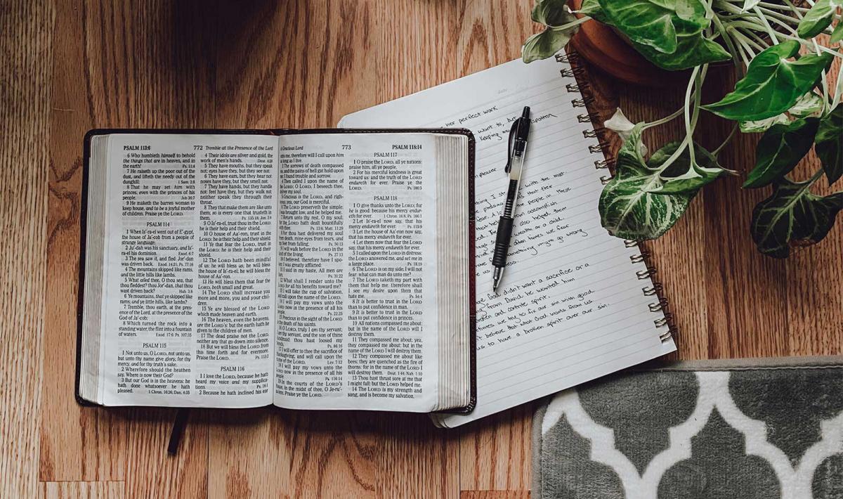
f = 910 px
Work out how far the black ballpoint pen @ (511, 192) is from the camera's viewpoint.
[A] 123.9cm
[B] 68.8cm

B

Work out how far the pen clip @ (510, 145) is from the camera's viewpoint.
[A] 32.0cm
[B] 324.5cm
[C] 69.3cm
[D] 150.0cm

C

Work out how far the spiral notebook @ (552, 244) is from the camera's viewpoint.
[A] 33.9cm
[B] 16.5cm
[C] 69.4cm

C

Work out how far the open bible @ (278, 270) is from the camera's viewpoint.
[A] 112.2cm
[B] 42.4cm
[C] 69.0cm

C

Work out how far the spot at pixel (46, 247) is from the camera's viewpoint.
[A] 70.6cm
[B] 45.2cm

A

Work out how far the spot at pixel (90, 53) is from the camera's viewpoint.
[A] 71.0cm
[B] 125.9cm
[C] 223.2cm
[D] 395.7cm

A

